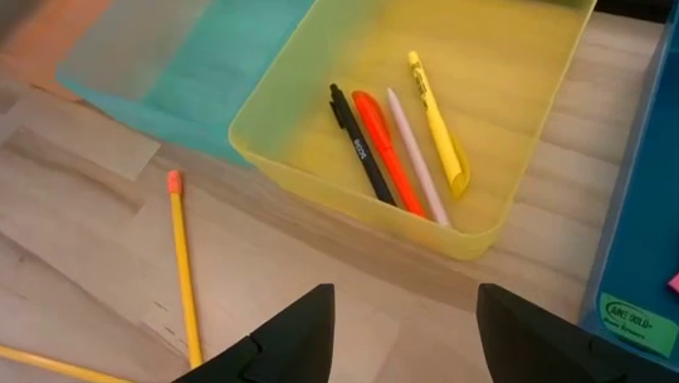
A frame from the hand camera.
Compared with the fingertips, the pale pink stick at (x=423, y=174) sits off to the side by 2.3 cm right.
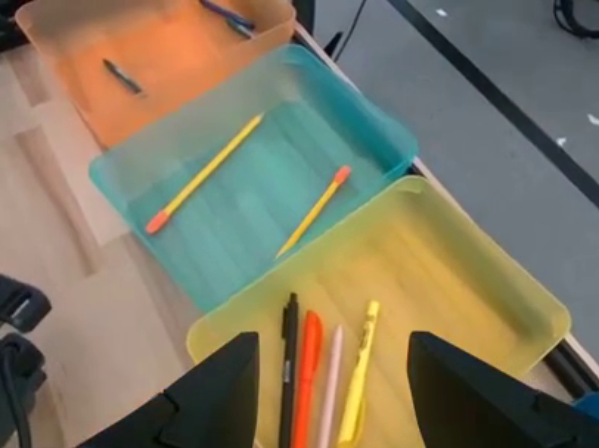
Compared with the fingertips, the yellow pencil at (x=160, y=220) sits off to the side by 15.0 cm left.
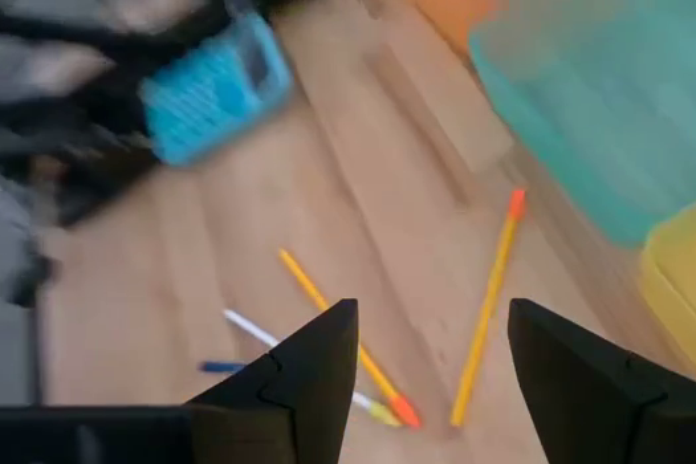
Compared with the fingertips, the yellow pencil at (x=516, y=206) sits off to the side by 7.3 cm right.
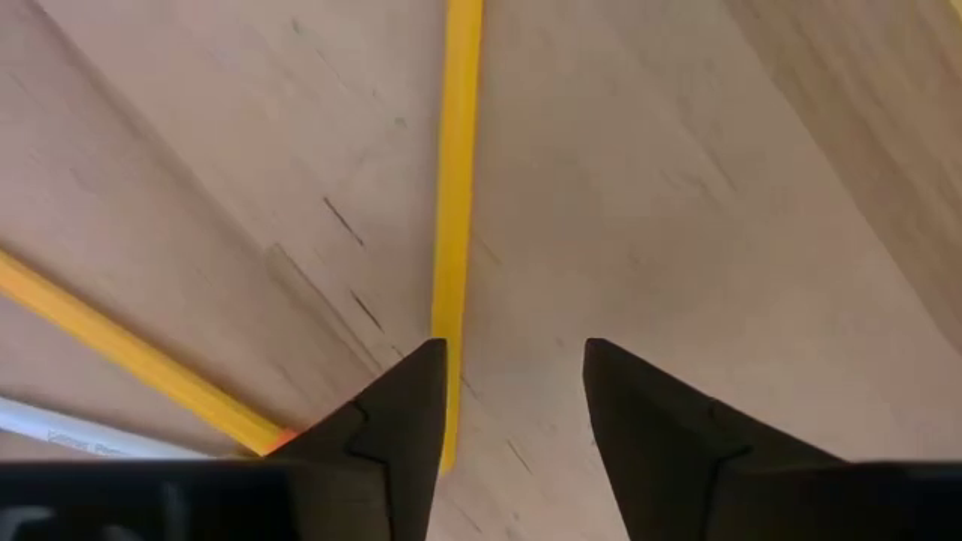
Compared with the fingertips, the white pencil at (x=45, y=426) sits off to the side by 12.7 cm left.
